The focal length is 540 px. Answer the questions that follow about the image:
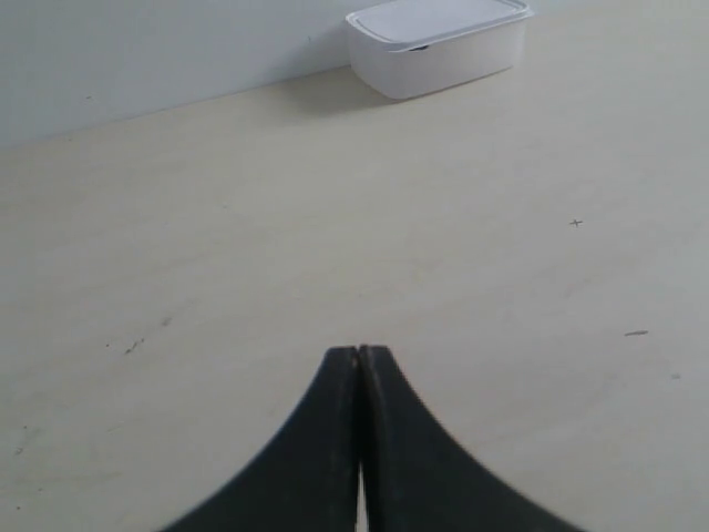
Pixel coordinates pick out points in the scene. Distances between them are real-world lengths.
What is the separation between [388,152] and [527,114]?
148 mm

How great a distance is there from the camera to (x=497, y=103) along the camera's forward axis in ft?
1.85

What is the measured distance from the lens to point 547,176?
45.3cm

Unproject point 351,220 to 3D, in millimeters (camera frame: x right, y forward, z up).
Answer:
(-1, 435, 17)

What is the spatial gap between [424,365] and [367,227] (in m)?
0.14

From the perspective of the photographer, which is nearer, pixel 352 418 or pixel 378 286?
pixel 352 418

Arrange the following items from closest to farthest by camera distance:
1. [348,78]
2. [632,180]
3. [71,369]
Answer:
[71,369] < [632,180] < [348,78]

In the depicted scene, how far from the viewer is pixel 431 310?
13.80 inches

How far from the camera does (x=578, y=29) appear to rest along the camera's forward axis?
0.69m

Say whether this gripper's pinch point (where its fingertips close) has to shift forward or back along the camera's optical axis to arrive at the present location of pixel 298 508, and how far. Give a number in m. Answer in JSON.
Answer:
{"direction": "back", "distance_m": 0.058}

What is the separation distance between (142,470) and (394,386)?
0.786ft

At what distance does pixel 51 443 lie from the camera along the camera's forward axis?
302 mm

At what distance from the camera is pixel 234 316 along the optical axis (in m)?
0.36

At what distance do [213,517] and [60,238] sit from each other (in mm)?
453

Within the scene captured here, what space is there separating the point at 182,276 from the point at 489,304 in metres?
0.22

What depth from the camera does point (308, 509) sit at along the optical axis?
0.06 m

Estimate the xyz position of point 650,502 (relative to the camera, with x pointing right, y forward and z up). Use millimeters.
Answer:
(134, 247, -117)

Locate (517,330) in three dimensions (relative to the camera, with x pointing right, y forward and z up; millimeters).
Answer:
(100, 331, -54)

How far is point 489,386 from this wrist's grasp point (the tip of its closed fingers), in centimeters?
20.4

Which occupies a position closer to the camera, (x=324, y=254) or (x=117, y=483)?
(x=117, y=483)

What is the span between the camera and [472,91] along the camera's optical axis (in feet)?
1.93

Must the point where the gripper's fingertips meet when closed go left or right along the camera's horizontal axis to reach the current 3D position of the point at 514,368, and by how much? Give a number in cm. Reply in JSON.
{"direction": "right", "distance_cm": 9.0}

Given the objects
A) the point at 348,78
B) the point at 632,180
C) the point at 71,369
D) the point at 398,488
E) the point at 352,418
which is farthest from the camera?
the point at 348,78

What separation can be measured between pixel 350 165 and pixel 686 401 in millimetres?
315

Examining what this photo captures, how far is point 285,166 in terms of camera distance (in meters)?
0.51

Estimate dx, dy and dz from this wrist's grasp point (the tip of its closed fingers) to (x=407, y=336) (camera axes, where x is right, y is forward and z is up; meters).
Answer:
(0.032, 0.216, -0.027)
